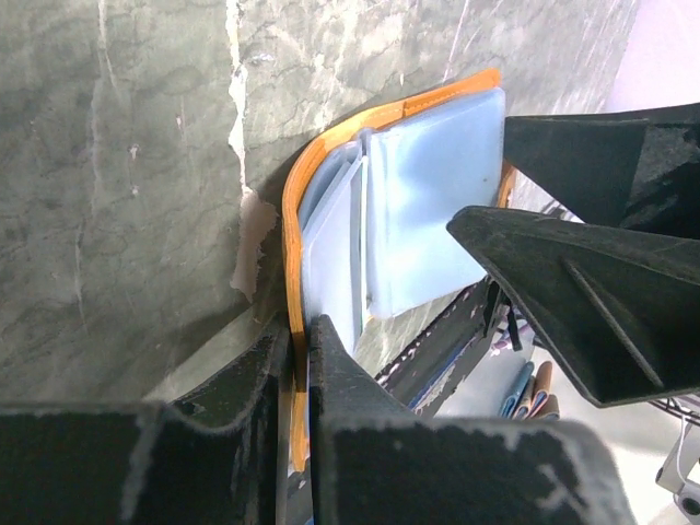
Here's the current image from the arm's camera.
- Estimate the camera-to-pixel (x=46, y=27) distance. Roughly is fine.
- 8 cm.
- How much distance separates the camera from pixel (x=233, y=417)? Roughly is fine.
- 7 cm.
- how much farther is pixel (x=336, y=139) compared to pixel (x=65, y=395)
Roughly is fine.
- 5 cm.
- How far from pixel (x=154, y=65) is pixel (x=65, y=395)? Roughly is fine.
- 8 cm.
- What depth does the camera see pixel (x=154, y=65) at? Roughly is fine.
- 10 cm.
